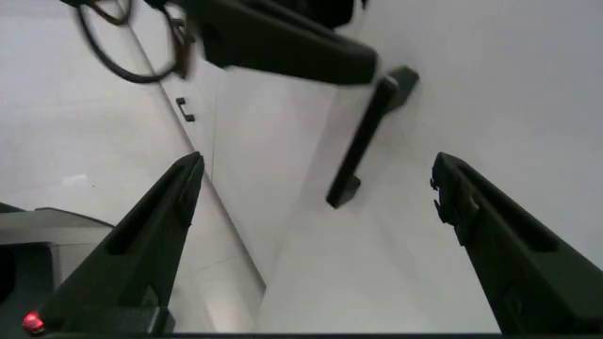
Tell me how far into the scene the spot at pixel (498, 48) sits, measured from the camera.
17.4 centimetres
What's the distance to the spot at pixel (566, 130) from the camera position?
15.6 centimetres
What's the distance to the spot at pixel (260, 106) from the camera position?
47.0 centimetres
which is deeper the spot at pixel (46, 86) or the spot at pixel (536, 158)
the spot at pixel (46, 86)
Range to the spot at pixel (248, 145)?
54.7 centimetres
